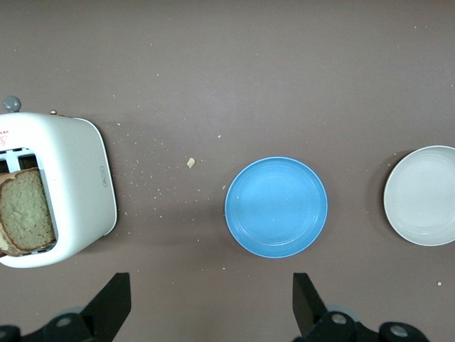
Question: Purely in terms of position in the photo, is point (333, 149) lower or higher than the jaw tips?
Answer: higher

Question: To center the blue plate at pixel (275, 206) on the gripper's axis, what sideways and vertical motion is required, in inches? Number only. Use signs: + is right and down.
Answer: [4.0, 1.4]

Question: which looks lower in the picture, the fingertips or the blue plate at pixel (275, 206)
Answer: the fingertips

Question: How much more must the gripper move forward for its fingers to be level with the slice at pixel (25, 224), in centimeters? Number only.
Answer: 22.4

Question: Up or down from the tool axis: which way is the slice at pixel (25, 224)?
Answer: down

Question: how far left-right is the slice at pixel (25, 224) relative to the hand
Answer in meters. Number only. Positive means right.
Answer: -0.282

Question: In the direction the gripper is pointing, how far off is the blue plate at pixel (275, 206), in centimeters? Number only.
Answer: 38.4

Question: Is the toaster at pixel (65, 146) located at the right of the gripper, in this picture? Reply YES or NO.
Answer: NO

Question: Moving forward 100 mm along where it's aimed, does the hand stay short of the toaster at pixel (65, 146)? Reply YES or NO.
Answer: YES

